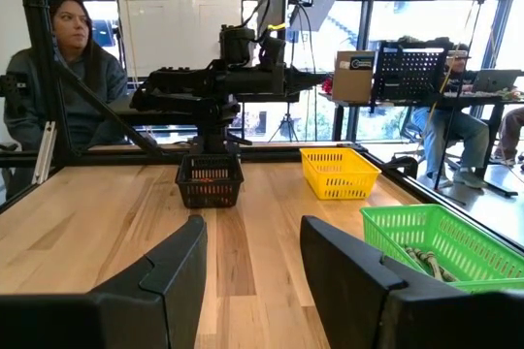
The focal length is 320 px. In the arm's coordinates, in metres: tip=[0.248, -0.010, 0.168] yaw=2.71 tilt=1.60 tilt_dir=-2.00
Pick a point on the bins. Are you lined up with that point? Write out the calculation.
Bins: at (211, 188)
Going straight down, the gripper lands: below the image
Error right in the image ≈ -0.040 m
Error up in the image ≈ 0.384 m
Image right, in the arm's axes = (cos(yaw), sin(yaw)) = (cos(2.71), sin(2.71)) = (-0.908, 0.418)
Image up, in the arm's axes = (-sin(yaw), cos(yaw)) = (-0.418, -0.908)
Move = error right × image right + error up × image up = -0.040 × (-0.908, 0.418) + 0.384 × (-0.418, -0.908) = (-0.124, -0.365) m
Goal = tip + move = (0.248, -0.010) + (-0.124, -0.365) = (0.124, -0.375) m
Length of the move = √((-0.124)² + (-0.365)²) = 0.385 m
Lined up (within 0.02 m)? 0.385 ≥ 0.02, so no
